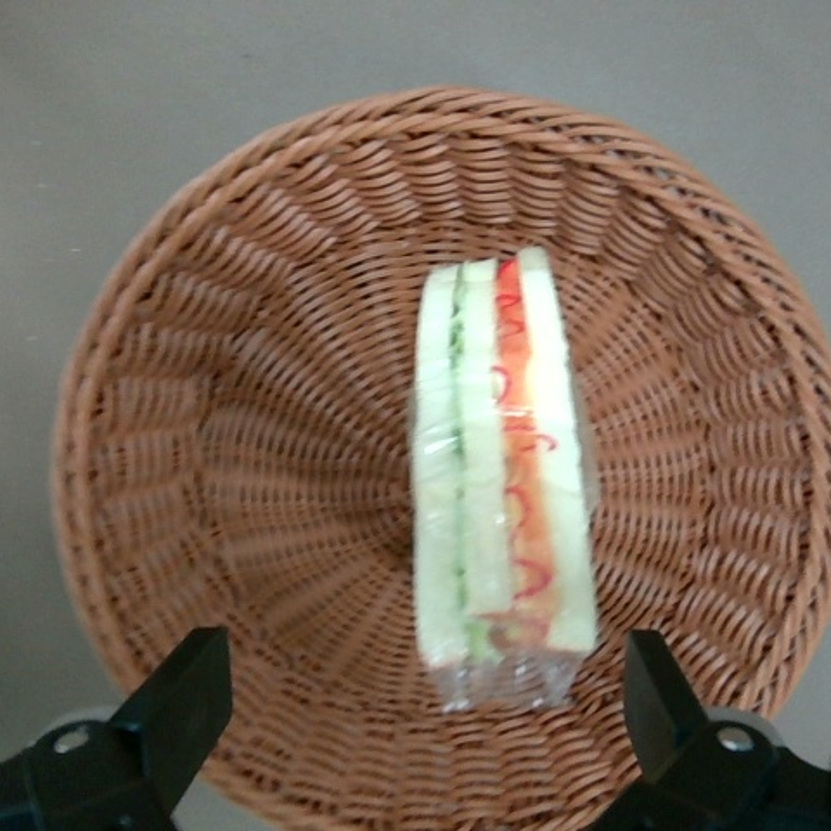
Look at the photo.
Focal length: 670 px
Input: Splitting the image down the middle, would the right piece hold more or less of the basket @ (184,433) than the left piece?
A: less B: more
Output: A
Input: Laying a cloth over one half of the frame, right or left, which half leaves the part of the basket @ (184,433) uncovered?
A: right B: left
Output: A
